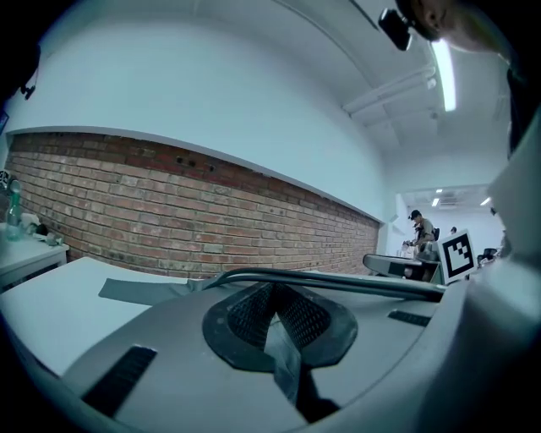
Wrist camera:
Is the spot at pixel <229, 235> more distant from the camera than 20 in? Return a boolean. True
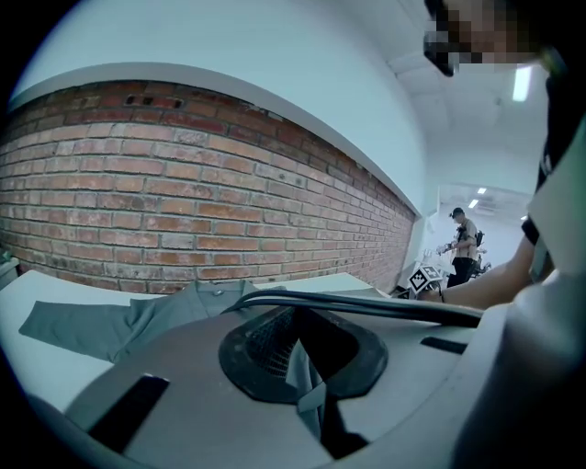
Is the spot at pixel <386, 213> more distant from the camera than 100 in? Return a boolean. False
